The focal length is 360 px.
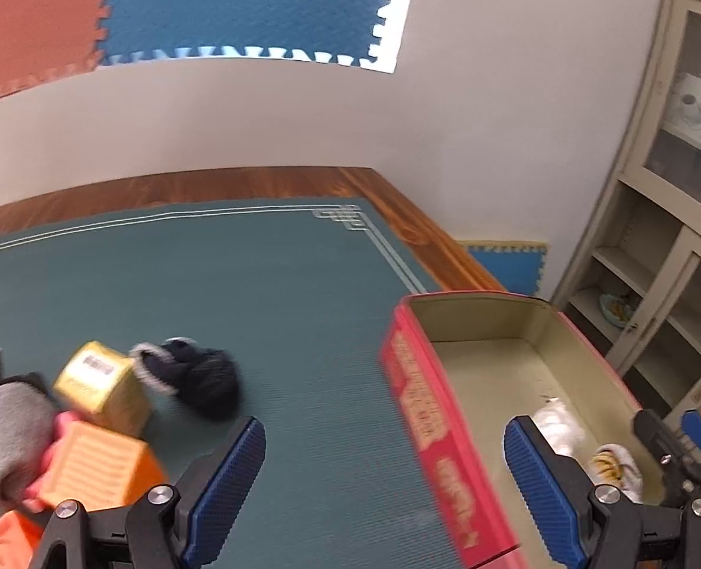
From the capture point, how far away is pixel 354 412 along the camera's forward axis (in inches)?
10.28

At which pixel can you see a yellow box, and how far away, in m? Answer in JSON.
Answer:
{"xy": [101, 385], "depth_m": 0.181}

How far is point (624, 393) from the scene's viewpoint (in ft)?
0.774

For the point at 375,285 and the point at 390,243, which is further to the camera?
the point at 390,243

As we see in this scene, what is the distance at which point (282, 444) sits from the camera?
0.756 ft

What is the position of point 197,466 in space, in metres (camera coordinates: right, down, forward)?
(-0.041, 0.046, 0.081)

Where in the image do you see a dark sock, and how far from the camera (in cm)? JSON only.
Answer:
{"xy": [195, 373], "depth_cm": 21.5}

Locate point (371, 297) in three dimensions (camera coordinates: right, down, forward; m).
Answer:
(0.022, 0.013, 0.384)

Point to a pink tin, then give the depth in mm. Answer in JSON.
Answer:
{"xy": [441, 455], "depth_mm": 207}

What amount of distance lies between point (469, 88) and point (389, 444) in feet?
2.628

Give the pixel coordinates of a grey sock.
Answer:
(6, 438)

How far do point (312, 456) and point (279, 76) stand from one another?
0.653 m

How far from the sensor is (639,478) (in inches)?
6.87

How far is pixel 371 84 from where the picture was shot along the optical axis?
674 mm

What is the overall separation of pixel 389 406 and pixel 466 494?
10.4cm

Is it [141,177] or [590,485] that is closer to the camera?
[590,485]

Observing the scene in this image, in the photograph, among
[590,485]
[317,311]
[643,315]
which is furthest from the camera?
[643,315]

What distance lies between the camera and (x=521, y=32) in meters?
0.666

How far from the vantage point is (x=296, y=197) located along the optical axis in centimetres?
58.2

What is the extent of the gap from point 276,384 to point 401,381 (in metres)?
0.097

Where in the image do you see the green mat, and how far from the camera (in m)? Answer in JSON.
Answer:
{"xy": [201, 272], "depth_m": 0.376}

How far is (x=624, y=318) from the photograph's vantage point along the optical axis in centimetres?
121.9
